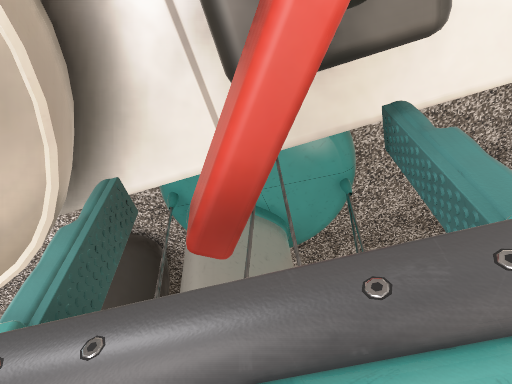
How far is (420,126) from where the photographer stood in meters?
0.119

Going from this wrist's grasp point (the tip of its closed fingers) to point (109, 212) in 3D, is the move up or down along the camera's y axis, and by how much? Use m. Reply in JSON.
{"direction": "down", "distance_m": 0.020}

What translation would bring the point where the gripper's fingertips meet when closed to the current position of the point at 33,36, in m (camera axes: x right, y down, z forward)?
(-0.095, -0.055, 0.005)

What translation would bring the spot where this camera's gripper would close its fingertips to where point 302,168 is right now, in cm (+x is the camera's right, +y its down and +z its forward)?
(12.1, -4.7, 76.6)

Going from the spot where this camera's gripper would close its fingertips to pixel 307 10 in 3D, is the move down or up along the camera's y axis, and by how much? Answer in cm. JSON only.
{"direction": "up", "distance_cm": 3.5}

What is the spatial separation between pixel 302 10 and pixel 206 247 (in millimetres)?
89

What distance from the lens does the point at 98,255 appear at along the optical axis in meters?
0.125

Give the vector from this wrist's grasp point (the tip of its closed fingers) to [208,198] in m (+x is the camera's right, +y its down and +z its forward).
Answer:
(-0.015, 0.015, -0.024)

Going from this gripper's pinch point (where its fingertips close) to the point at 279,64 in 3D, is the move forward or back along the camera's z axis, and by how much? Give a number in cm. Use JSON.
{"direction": "back", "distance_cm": 5.0}

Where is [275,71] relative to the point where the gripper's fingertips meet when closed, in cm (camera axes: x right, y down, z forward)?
(0.8, -2.2, -4.9)

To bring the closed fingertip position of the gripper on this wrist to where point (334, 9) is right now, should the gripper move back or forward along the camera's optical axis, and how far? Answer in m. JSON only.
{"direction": "back", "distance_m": 0.058}

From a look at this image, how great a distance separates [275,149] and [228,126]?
0.056 ft

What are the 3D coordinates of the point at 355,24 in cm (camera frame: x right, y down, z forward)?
(3.6, -6.0, 13.0)

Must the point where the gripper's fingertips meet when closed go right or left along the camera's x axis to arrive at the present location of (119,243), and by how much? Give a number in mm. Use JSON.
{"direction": "left", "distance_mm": 51}

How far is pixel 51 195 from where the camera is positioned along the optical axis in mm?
190

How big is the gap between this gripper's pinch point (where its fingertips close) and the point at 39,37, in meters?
0.111

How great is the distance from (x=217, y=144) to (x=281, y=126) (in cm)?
2.6

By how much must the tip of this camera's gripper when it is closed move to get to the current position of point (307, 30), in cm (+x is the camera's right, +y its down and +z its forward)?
(1.6, -3.1, -5.5)

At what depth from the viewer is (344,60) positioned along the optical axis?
140 millimetres

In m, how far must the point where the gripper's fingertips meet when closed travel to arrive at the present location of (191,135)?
0.114
